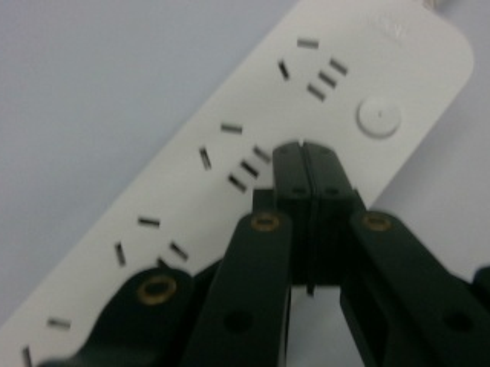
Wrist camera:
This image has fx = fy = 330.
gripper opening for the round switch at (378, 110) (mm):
14
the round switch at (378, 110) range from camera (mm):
112
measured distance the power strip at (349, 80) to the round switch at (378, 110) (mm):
15
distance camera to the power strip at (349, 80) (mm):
116
